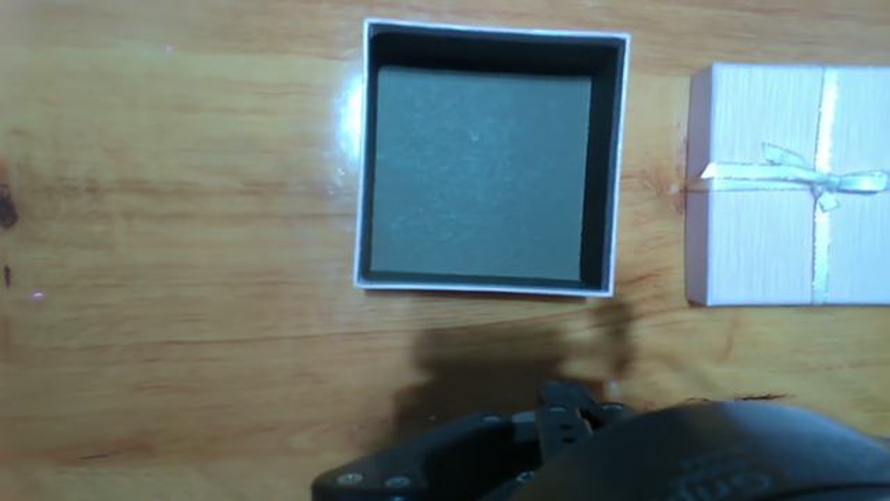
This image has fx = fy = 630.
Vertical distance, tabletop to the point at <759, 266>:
3.2 cm
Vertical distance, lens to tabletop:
41.8 cm
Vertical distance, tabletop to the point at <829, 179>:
3.5 cm
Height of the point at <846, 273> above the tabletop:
3.4 cm
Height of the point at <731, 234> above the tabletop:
3.2 cm
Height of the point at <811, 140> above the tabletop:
3.3 cm
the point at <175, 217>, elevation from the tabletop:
0.0 cm
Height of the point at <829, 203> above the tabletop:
3.4 cm
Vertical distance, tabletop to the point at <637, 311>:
0.0 cm
